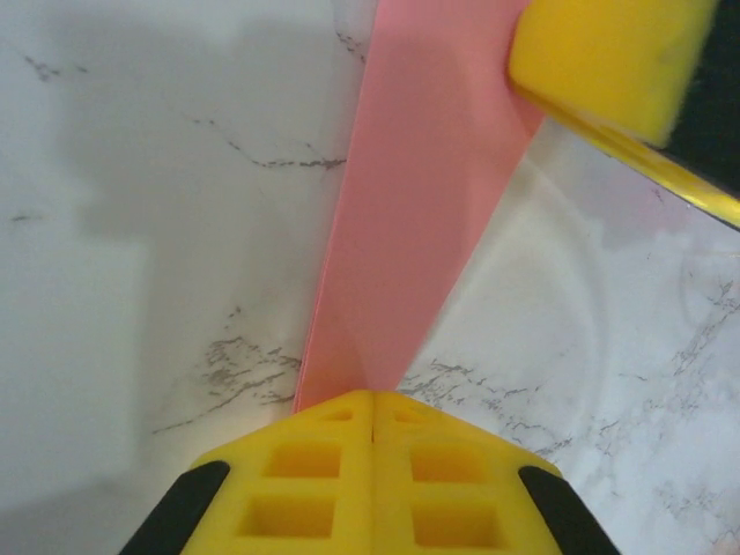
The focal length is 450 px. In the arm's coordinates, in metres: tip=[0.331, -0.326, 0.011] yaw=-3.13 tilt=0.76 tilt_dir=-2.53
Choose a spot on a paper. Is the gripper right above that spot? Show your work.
Paper: at (405, 232)
Going straight down, the gripper lands at: (371, 415)
Error right in the image ≈ 0.006 m
Error up in the image ≈ 0.038 m
Image right, in the arm's axes = (cos(yaw), sin(yaw)) = (cos(-3.13), sin(-3.13)) = (-1.000, -0.012)
Image up, in the arm's axes = (-sin(yaw), cos(yaw)) = (0.012, -1.000)
Move = error right · image right + error up · image up = 0.006 · (-1.000, -0.012) + 0.038 · (0.012, -1.000) = (-0.006, -0.038) m
Target = tip + move = (0.331, -0.326) + (-0.006, -0.038) = (0.325, -0.364) m
Distance to move = √((-0.006)² + (-0.038)²) = 0.038 m
Lined up (within 0.02 m)? 0.038 ≥ 0.02, so no
